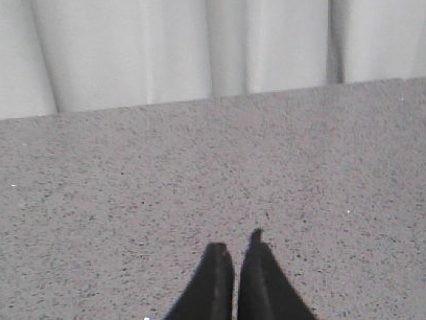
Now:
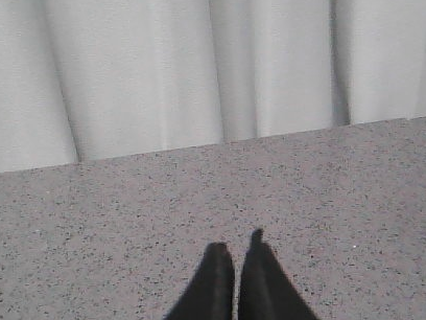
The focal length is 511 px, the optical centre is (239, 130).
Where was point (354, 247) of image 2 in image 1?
[348, 212]
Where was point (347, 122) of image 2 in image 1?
[341, 80]
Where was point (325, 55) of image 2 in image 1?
[323, 9]
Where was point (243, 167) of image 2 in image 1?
[233, 125]
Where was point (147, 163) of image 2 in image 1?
[132, 117]
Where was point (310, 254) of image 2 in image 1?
[303, 219]
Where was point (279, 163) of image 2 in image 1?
[270, 122]
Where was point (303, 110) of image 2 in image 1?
[296, 66]
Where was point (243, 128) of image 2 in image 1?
[233, 81]
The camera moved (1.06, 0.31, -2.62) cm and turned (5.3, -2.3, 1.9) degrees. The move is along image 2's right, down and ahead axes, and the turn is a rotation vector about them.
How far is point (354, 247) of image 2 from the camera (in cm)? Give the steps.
Match in image 1: (348, 212)
Lens distortion: small
Without the rotation = (348, 212) rotated by (-5.3, 2.3, -1.9) degrees = (376, 258)
Disparity in x = 376 - 354 = 22 px
Pixels from centre = 376 - 239 = 137 px
Depth = (focal length · move right - pixels from centre · move ahead) / disparity = (511 · 1.06 - 137 · (-2.62)) / 22 = (541.66 - (-358.94)) / 22 = 900.6 / 22 = 40.9 cm
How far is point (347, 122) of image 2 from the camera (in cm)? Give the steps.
Match in image 1: (341, 80)
Lens distortion: small
Without the rotation = (341, 80) rotated by (-5.3, 2.3, -1.9) degrees = (361, 123)
Disparity in x = 361 - 347 = 14 px
Pixels from centre = 361 - 239 = 122 px
Depth = (focal length · move right - pixels from centre · move ahead) / disparity = (511 · 1.06 - 122 · (-2.62)) / 14 = (541.66 - (-319.64)) / 14 = 861.3 / 14 = 61.5 cm
